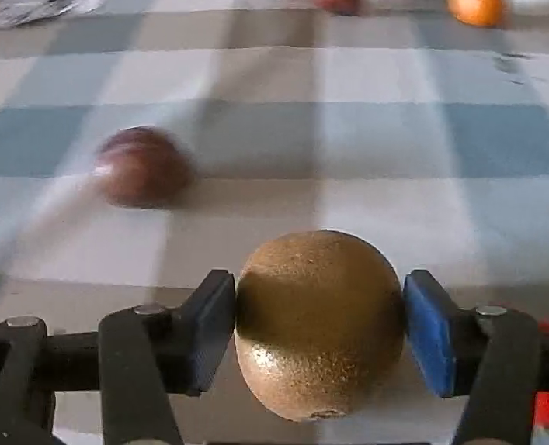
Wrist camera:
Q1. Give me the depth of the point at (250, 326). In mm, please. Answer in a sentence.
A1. The distance from the camera to the point at (250, 326) is 135 mm.

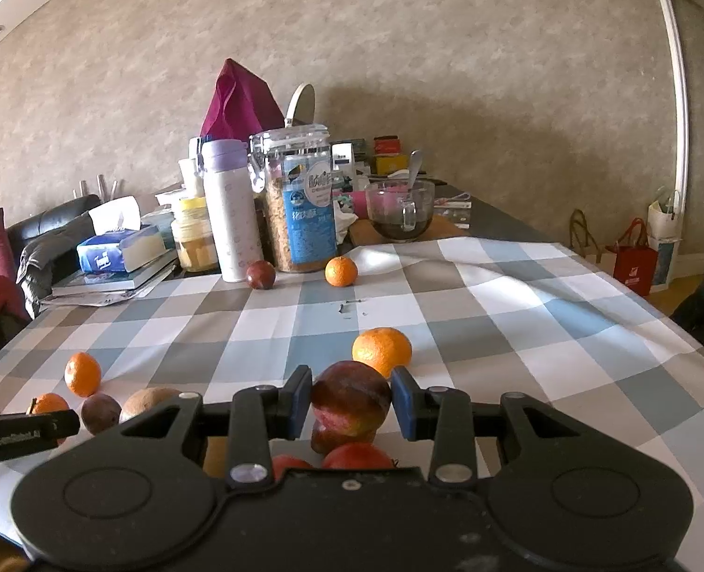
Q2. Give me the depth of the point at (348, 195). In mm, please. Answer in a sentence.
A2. The distance from the camera to the point at (348, 195) is 655 mm.

